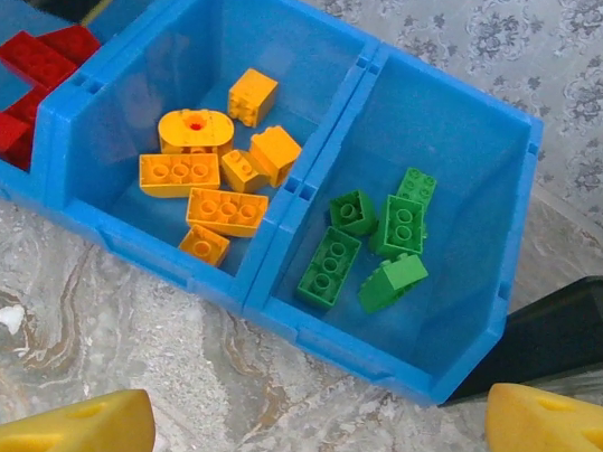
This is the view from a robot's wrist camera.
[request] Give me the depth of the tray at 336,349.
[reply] The depth is 30.0 centimetres.
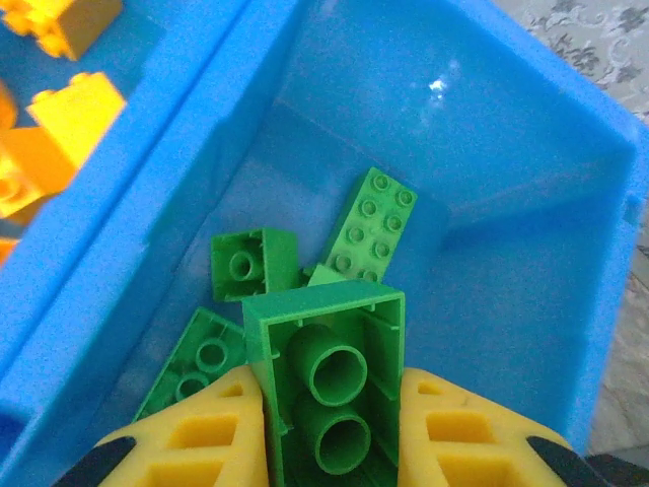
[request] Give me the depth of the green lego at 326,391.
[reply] The depth is 8.5 centimetres.
